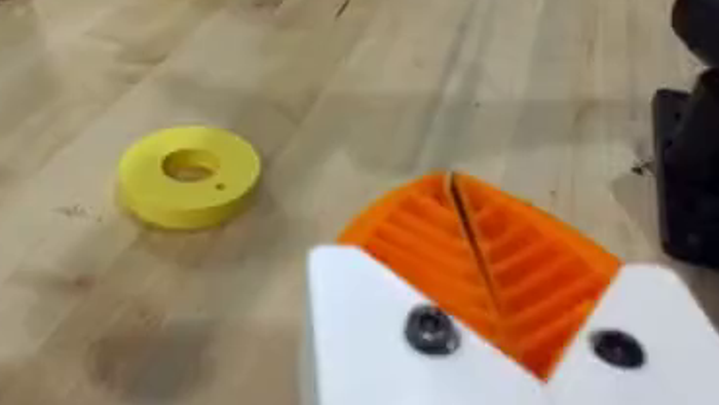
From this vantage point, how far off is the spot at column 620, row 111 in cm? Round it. 57 cm.
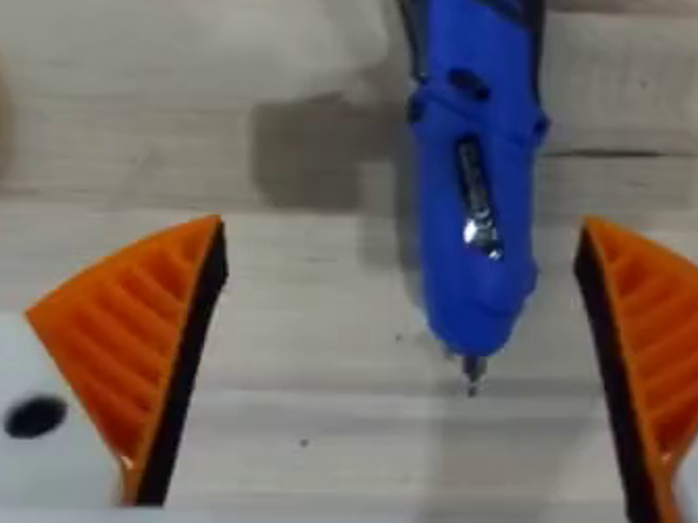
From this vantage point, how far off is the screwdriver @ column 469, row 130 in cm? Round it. 29 cm.
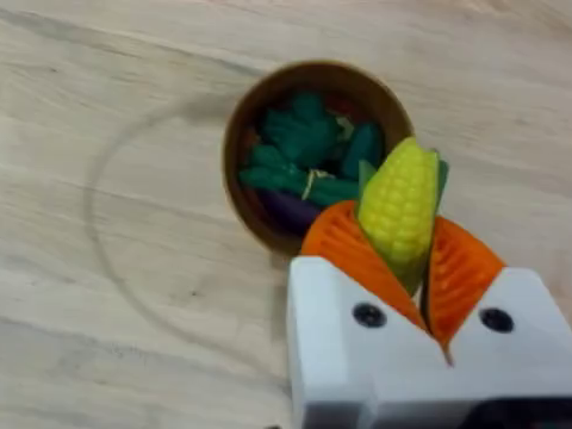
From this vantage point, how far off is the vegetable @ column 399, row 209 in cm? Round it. 17 cm.
